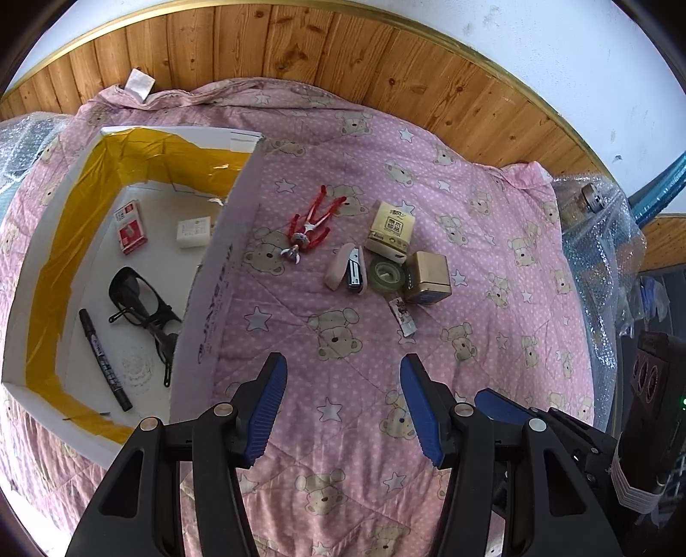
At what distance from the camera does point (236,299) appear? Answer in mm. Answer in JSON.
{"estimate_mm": 275}

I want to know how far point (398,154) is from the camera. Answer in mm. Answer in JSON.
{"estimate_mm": 403}

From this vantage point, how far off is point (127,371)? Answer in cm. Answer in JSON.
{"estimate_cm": 21.0}

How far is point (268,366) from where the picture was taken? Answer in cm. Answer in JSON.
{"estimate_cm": 10.6}

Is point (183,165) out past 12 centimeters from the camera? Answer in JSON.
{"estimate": true}

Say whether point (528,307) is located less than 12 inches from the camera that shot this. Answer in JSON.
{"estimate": false}

